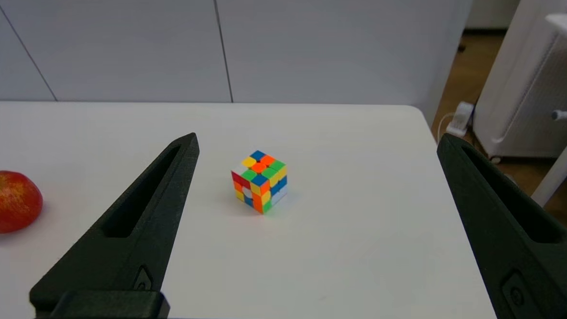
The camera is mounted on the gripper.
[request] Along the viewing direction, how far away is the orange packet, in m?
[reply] This photo doesn't show any orange packet.
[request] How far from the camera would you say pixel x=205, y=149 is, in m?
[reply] Looks like 0.516 m.
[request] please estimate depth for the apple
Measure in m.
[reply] The apple sits about 0.359 m away.
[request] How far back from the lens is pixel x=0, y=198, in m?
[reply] It's roughly 0.353 m from the lens.
